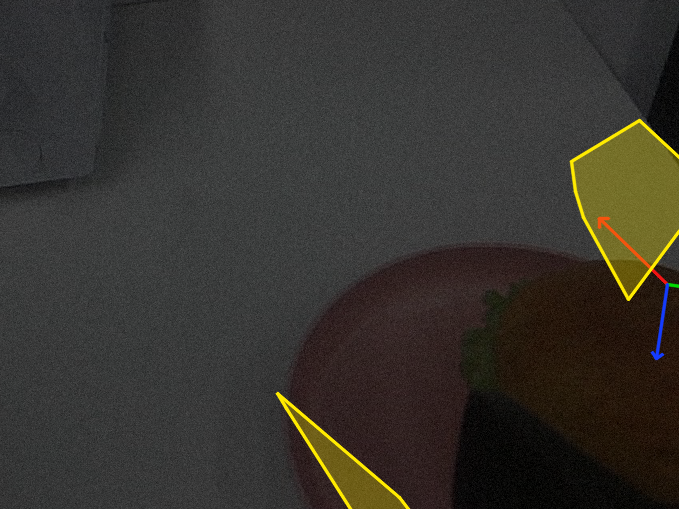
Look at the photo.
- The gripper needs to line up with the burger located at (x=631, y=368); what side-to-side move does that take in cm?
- 13.7cm to the right
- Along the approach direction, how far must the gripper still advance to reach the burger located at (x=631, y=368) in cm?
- about 13.4cm
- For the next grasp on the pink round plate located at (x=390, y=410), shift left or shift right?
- right
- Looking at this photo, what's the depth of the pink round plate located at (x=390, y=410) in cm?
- about 38.8cm
